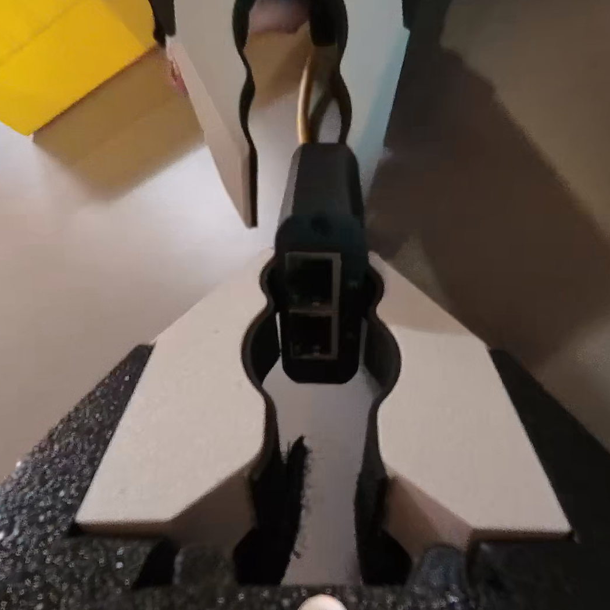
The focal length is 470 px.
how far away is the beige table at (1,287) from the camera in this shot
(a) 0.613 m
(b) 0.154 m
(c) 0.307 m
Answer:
c
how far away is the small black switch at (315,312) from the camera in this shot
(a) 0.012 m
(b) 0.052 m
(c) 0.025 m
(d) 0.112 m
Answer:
d
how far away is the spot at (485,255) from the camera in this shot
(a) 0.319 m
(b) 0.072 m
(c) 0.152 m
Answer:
c
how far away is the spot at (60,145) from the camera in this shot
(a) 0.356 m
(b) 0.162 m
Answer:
a
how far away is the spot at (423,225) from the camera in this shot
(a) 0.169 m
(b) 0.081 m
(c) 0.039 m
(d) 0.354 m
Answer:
a
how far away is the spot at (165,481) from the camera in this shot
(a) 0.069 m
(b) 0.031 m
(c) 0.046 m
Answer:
a
